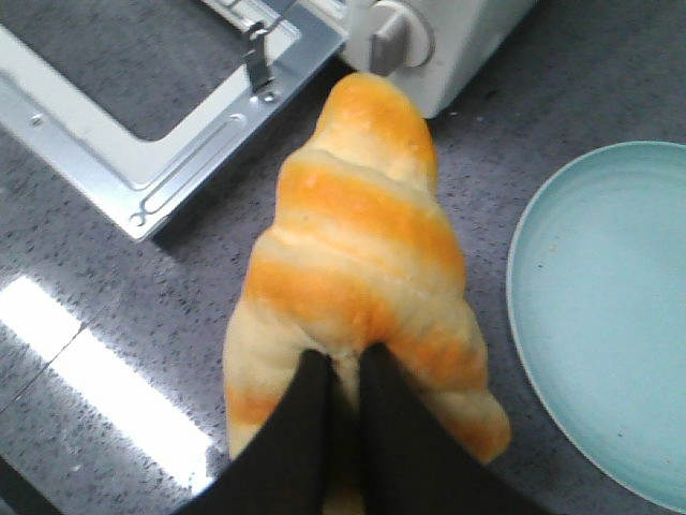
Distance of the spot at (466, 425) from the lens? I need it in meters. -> The camera is 0.120 m from the spot at (466, 425).
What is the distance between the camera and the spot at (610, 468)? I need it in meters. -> About 0.278 m from the camera.
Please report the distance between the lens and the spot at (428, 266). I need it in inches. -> Around 4.7 in.
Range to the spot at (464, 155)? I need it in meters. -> Somewhere near 0.335 m.
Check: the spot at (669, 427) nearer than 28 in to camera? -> Yes
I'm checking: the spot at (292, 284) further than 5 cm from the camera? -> Yes
